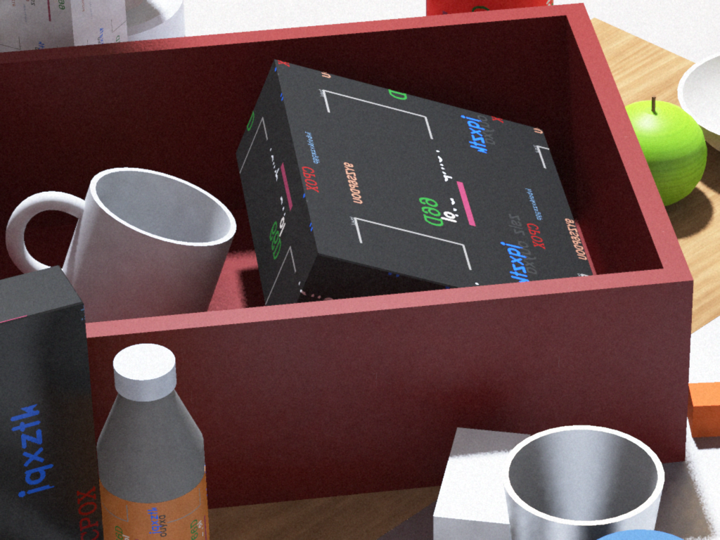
Is the bottle located at (151, 454) in front of the surface at (651, 151), as seen from the camera? yep
Can you tell if the box located at (395, 193) is more than 3.7 m away from the camera? nope
What's the camera depth reading for the surface at (55, 41)? Measure in m. Reply in plain English. Roughly 1.93 m.
Does the gap between the lens and the surface at (276, 363) exceed 3 m? nope
Do you think the surface at (45, 408) or the surface at (246, 107) is closer to the camera? Reply in plain English. Closer: the surface at (45, 408)
What depth does the camera see the mug located at (131, 256) at? Measure in m. Reply in plain English. Roughly 1.72 m.
